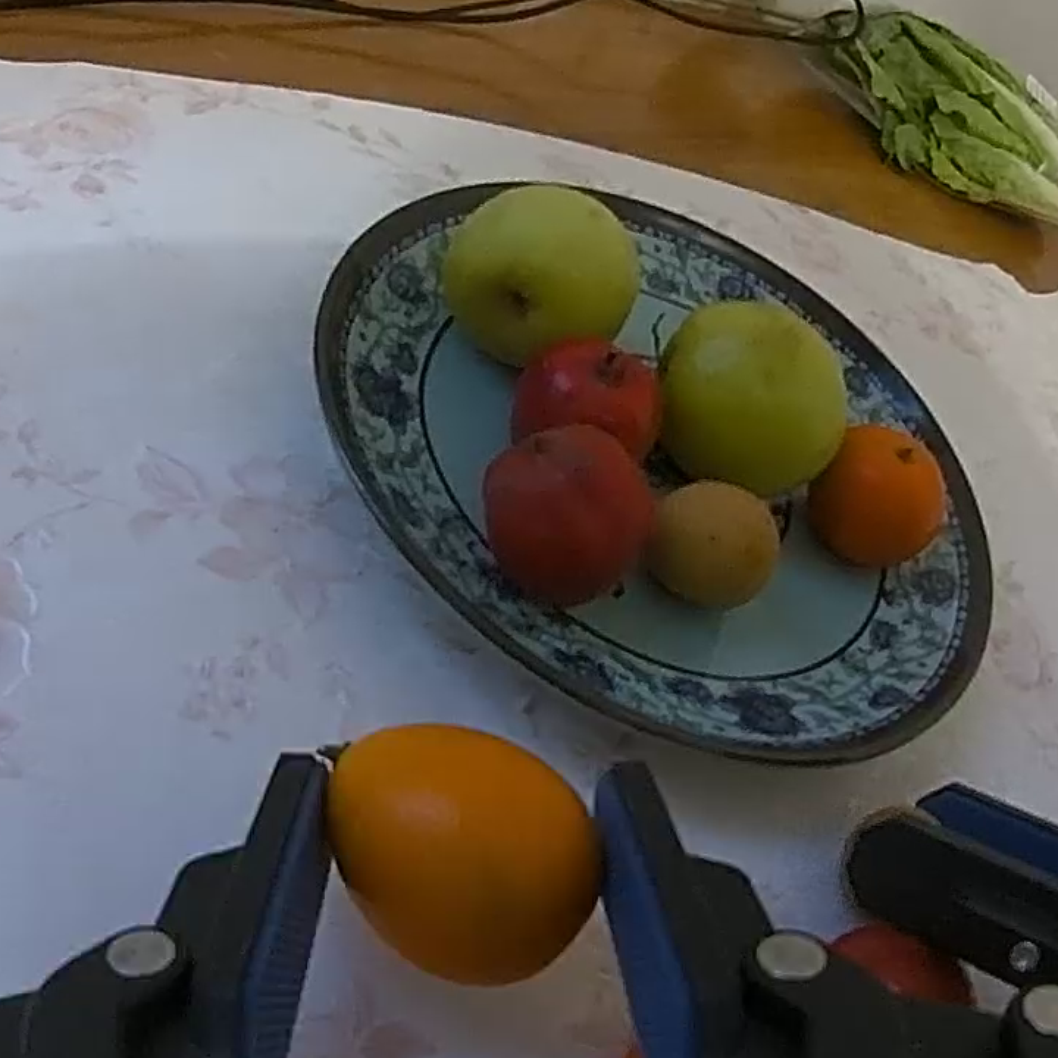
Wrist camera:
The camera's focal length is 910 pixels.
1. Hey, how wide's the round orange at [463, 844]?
4 cm
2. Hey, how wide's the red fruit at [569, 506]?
3 cm
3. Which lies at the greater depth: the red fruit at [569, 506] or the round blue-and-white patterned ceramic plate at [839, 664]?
the round blue-and-white patterned ceramic plate
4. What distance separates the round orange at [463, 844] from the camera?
10 cm
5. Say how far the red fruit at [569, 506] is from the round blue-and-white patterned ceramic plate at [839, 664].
8 cm
